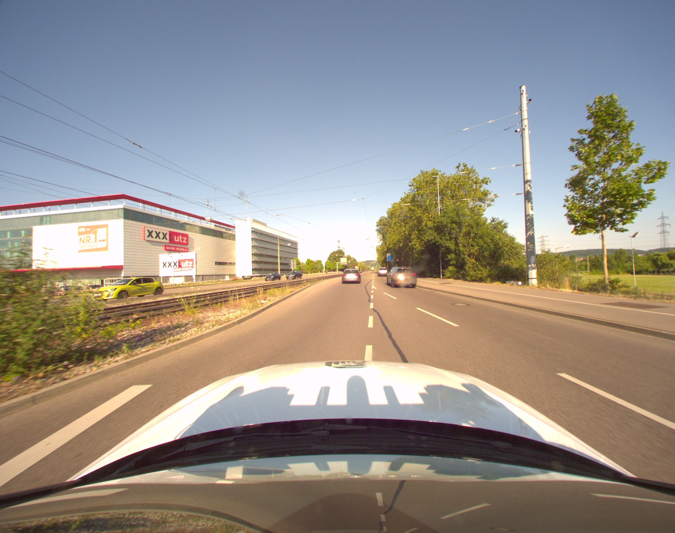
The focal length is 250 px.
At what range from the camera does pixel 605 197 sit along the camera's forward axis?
422 inches

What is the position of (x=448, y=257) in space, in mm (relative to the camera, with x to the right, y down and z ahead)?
(11440, -794, 27246)

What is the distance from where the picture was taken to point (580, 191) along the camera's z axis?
1184 centimetres

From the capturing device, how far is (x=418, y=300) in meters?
11.5

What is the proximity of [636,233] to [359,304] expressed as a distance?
53782 millimetres

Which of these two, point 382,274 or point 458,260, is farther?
point 382,274

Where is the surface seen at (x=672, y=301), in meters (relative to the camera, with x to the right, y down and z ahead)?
(10.94, 1.21, 8.37)

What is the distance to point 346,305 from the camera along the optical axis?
10.3m

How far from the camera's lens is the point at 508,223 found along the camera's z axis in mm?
27423

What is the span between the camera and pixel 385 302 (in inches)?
432

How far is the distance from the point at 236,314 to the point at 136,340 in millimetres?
3481

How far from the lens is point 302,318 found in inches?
301

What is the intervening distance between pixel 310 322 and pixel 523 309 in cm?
746

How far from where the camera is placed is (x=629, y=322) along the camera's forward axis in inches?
240

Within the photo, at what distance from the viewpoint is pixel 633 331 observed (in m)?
5.79

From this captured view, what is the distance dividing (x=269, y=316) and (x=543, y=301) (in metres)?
10.3

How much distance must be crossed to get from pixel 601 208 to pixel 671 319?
7.90 meters

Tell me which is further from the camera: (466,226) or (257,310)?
(466,226)

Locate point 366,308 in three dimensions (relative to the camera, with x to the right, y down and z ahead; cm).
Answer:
(91, 159, 939)

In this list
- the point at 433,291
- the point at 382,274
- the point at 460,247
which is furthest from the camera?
the point at 382,274

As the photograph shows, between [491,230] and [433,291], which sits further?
[491,230]

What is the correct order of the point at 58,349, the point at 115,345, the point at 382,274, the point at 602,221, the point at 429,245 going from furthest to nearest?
the point at 382,274, the point at 429,245, the point at 602,221, the point at 115,345, the point at 58,349

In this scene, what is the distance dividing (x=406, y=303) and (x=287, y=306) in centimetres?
486
